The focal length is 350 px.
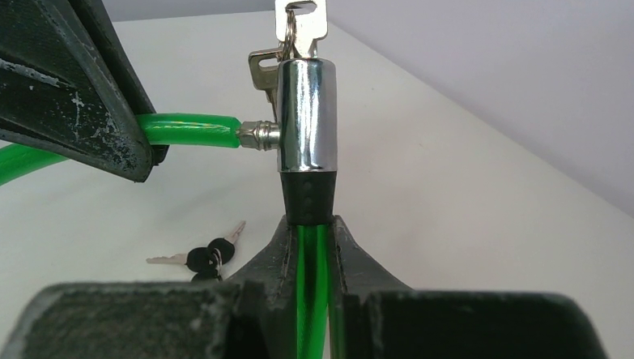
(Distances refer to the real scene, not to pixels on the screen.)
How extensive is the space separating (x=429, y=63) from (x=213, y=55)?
0.375 m

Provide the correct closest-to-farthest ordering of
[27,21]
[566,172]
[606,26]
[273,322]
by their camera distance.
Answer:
[273,322] < [27,21] < [606,26] < [566,172]

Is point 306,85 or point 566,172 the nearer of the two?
point 306,85

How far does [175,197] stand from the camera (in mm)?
327

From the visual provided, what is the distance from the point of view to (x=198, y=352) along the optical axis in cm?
3.1

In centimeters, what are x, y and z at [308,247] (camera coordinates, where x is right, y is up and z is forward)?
(-0.3, -2.4, 12.0)

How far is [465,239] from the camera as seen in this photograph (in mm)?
377

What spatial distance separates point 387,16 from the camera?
653 mm

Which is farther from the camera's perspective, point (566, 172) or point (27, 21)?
point (566, 172)

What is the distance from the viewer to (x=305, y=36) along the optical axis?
0.391 ft

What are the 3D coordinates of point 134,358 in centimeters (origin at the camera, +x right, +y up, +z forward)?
(-1.6, -1.6, 3.0)

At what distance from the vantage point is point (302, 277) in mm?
116

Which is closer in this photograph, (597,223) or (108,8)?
(597,223)

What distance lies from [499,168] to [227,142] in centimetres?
47.0

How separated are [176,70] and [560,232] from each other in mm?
541

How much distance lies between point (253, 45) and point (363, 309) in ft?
2.002

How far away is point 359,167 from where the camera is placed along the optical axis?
1.387 feet

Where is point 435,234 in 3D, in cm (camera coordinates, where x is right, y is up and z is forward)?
(12.6, -5.9, 37.1)

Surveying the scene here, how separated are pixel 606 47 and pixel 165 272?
1.900ft

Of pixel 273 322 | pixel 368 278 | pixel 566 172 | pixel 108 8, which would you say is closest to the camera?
pixel 273 322

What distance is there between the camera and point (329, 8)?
0.744 metres

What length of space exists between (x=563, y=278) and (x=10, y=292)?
494mm

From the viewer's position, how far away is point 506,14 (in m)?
0.515
